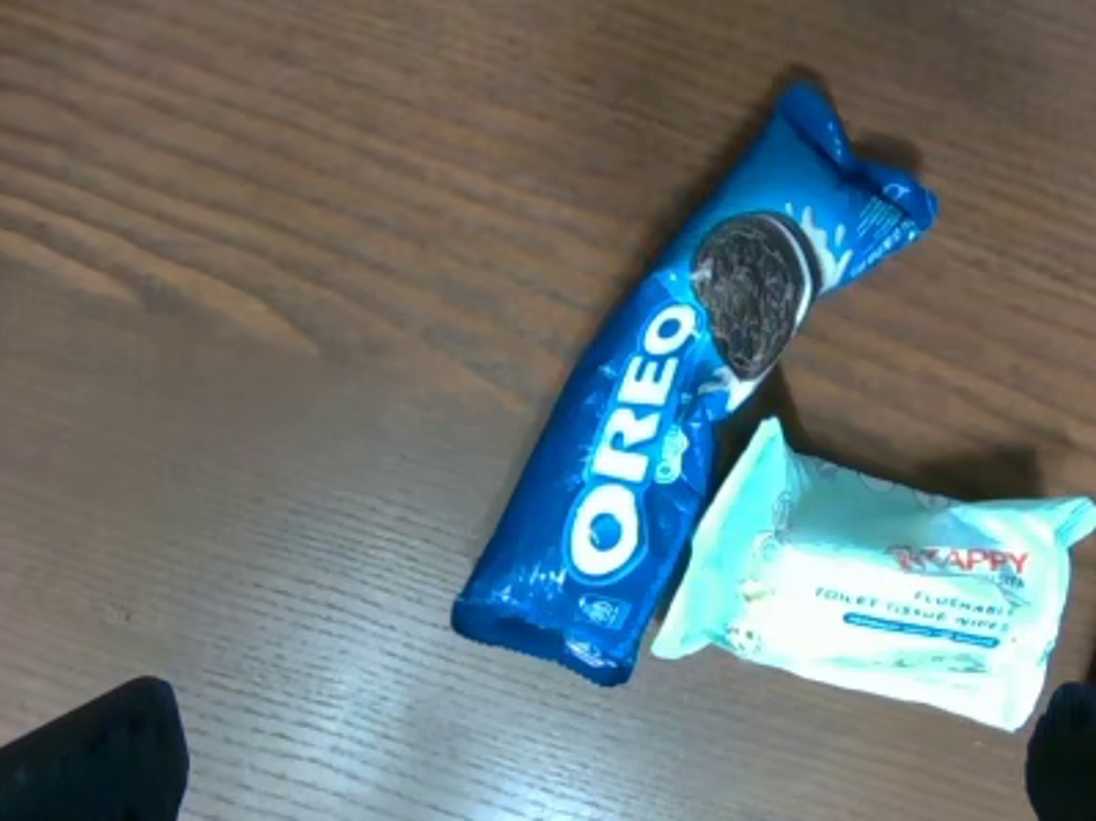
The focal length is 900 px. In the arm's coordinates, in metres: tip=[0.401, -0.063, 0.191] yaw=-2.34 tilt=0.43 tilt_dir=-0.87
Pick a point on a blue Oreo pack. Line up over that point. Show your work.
Blue Oreo pack: at (811, 212)
Spot straight below the gripper: (574, 510)
Error right in the picture ~ 0.069 m
Error up in the picture ~ 0.089 m
Picture right, in the arm's axes = (cos(yaw), sin(yaw)) = (cos(-2.34), sin(-2.34)) = (-0.696, -0.718)
Picture up, in the arm's axes = (-sin(yaw), cos(yaw)) = (0.718, -0.696)
Move = error right * picture right + error up * picture up = 0.069 * (-0.696, -0.718) + 0.089 * (0.718, -0.696) = (0.016, -0.111) m
Target = tip + move = (0.401, -0.063) + (0.016, -0.111) = (0.417, -0.174) m
Distance to move = sqrt(0.016**2 + (-0.111)**2) = 0.112 m
Lined up to begin with (within 0.02 m)? 0.112 >= 0.02, so no
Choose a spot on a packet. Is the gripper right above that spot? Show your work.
Packet: at (866, 583)
Spot straight below the gripper: (574, 510)
Error right in the picture ~ 0.085 m
Error up in the picture ~ -0.020 m
Picture right, in the arm's axes = (cos(yaw), sin(yaw)) = (cos(-2.34), sin(-2.34)) = (-0.696, -0.718)
Picture up, in the arm's axes = (-sin(yaw), cos(yaw)) = (0.718, -0.696)
Move = error right * picture right + error up * picture up = 0.085 * (-0.696, -0.718) + (-0.020) * (0.718, -0.696) = (-0.074, -0.047) m
Target = tip + move = (0.401, -0.063) + (-0.074, -0.047) = (0.327, -0.110) m
Distance to move = sqrt((-0.074)**2 + (-0.047)**2) = 0.088 m
Lined up (within 0.02 m)? 0.088 >= 0.02, so no
